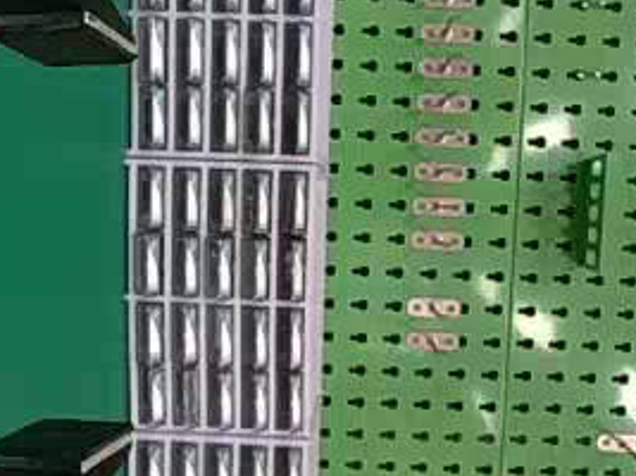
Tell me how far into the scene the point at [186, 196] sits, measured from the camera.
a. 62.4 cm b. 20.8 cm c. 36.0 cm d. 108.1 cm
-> a
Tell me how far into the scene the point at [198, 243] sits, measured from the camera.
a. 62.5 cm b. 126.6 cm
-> a
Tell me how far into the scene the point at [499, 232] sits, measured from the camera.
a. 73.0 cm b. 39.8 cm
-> a
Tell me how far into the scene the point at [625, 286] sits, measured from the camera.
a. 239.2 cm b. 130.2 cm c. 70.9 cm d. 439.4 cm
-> c
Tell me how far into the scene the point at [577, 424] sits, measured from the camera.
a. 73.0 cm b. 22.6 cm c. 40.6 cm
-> a
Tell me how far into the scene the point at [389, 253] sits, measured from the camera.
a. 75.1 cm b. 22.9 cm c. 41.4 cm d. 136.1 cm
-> a
